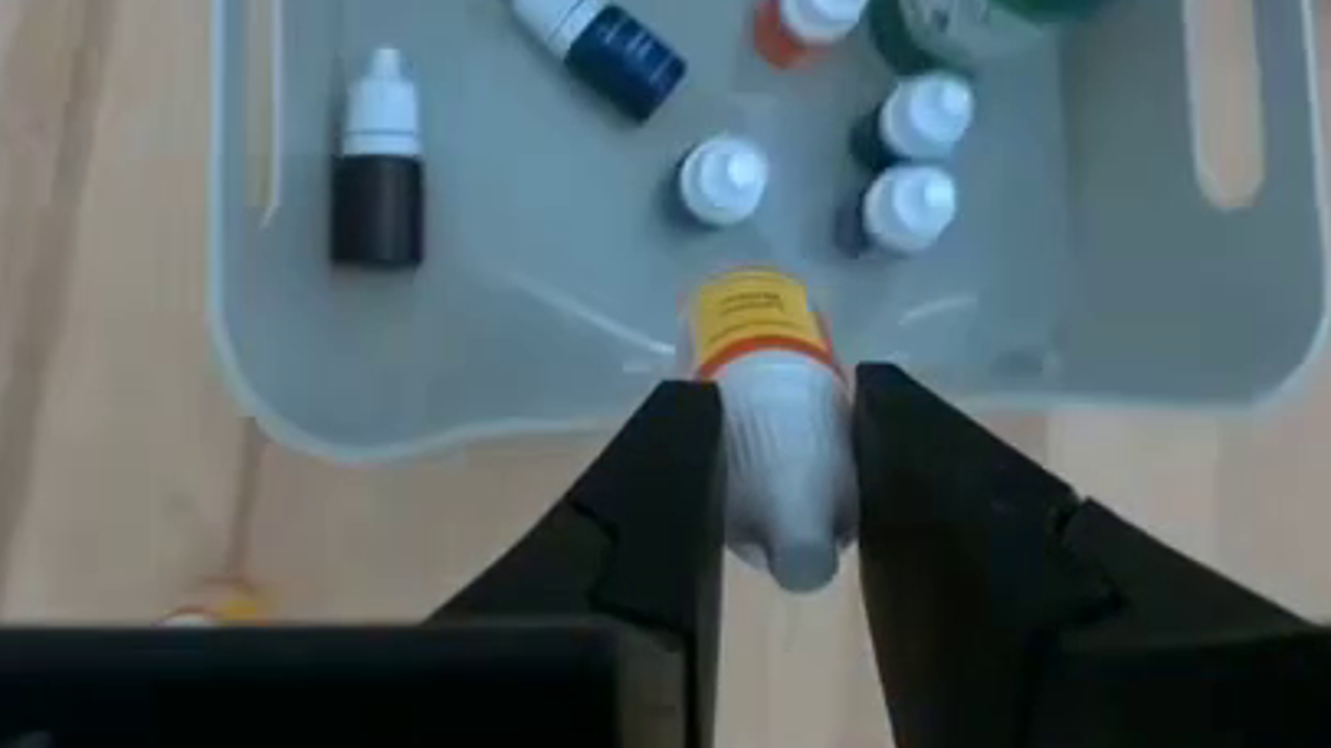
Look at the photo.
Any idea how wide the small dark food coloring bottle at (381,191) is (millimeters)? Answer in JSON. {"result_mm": 17}
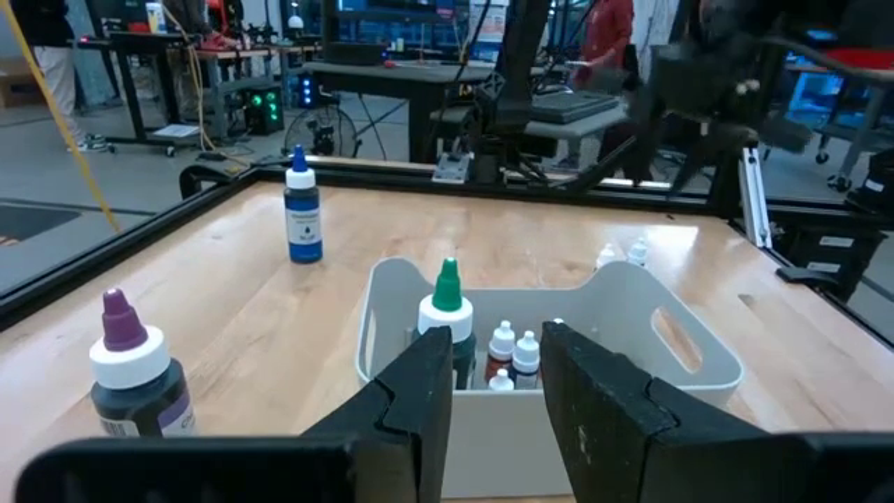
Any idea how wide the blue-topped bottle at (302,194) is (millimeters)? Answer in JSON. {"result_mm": 31}
